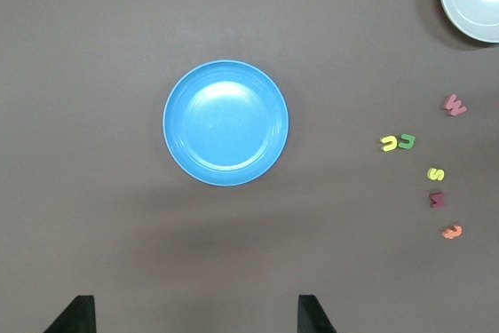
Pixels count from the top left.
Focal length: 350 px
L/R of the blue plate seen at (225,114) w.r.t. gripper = right
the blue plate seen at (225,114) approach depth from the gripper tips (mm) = 406
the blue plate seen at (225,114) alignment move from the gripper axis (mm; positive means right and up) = [20, 121]
